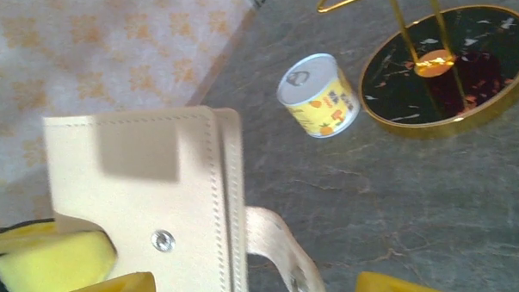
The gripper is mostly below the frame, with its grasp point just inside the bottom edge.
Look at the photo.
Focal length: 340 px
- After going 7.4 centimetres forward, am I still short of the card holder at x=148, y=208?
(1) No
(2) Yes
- (1)
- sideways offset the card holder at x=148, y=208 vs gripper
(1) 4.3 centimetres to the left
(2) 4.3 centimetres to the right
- (1)
